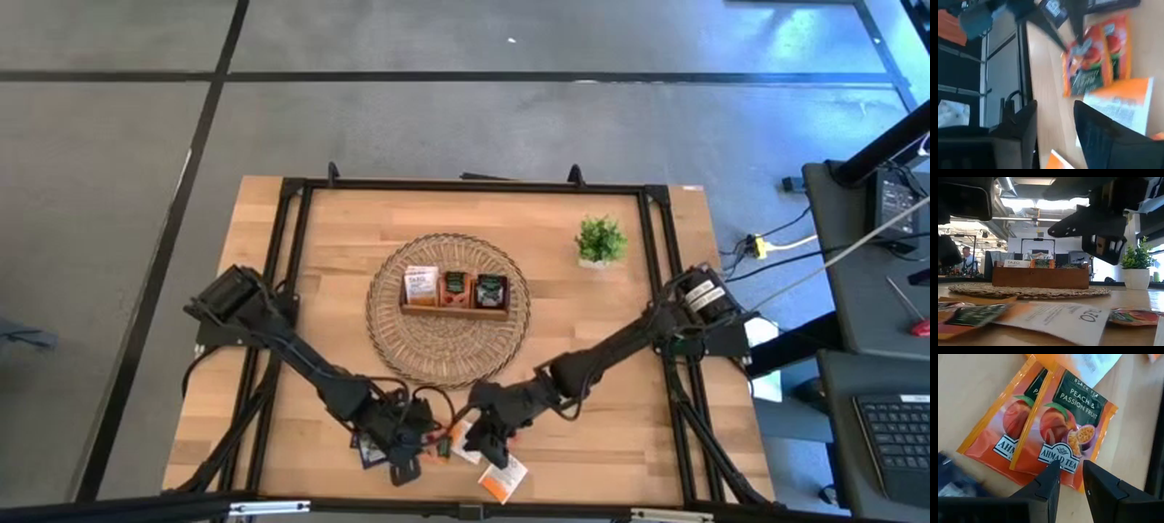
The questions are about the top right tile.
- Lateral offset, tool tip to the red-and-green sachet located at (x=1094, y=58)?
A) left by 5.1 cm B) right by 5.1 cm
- B
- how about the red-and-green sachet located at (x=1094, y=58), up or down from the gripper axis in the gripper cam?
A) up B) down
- A
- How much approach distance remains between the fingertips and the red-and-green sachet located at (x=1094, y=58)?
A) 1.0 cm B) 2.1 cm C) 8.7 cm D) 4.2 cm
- C
